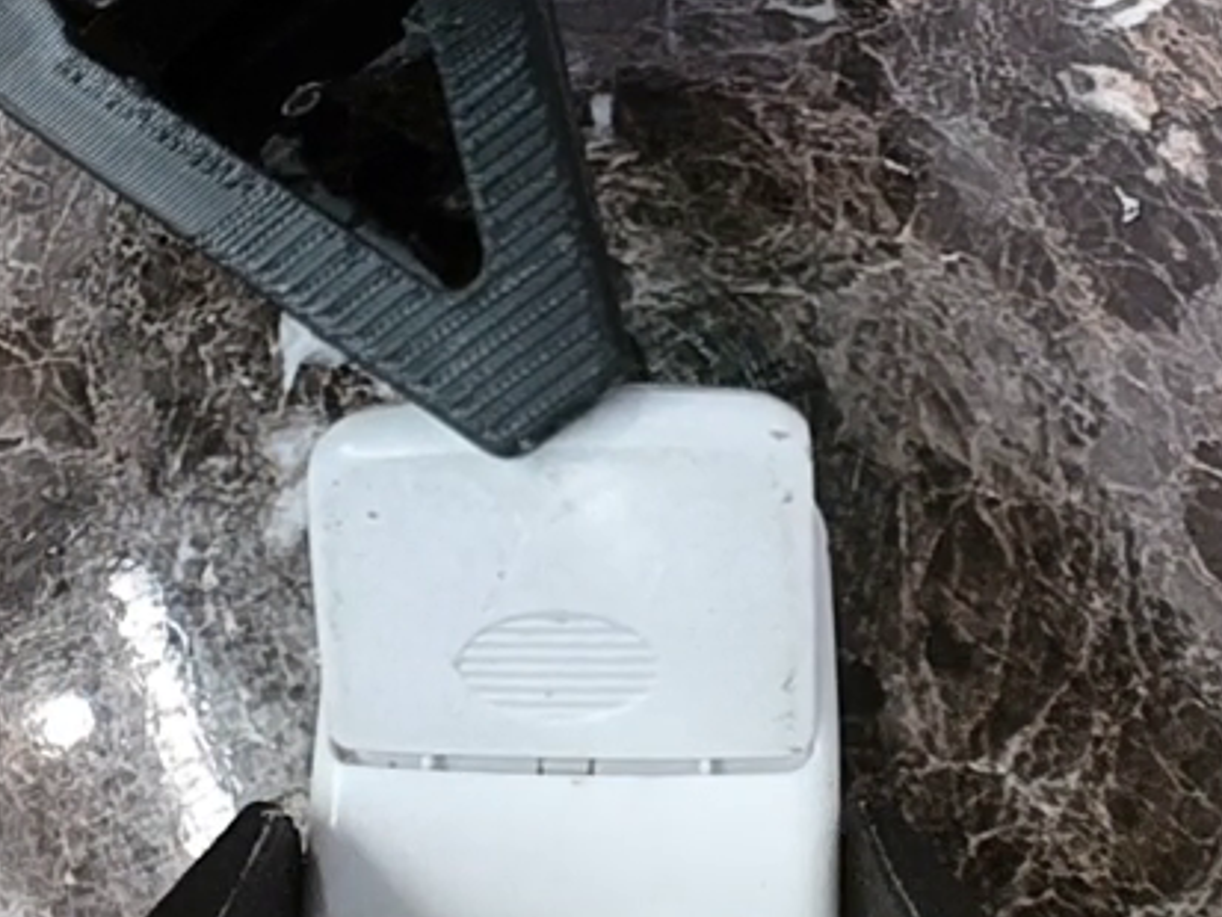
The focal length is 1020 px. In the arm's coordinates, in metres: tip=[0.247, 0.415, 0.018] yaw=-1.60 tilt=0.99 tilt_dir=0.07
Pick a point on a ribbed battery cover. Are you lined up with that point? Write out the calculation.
Ribbed battery cover: at (560, 590)
Going straight down, the gripper lands at: (568, 858)
Gap right in the image ≈ 0.001 m
Gap up in the image ≈ 0.025 m
Image right, in the arm's axes = (cos(yaw), sin(yaw)) = (cos(-1.60), sin(-1.60)) = (-0.029, -1.000)
Image up, in the arm's axes = (-sin(yaw), cos(yaw)) = (1.000, -0.029)
Move = gap right * image right + gap up * image up = 0.001 * (-0.029, -1.000) + 0.025 * (1.000, -0.029) = (0.025, -0.002) m
Target = tip + move = (0.247, 0.415) + (0.025, -0.002) = (0.272, 0.413) m
Distance to move = sqrt(0.025^2 + (-0.002)^2) = 0.025 m
Lined up (within 0.02 m)? 0.025 >= 0.02, so no
